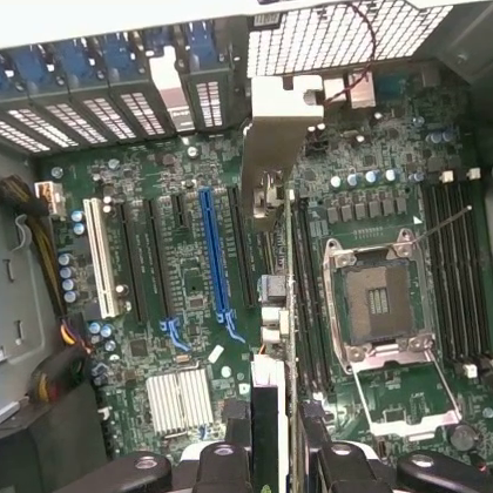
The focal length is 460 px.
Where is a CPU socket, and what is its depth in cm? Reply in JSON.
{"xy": [379, 326], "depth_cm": 34.6}
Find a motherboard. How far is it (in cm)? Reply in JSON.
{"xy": [170, 276], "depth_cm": 34.2}
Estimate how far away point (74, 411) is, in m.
0.28
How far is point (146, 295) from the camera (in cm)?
34.1
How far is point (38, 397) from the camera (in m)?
0.27
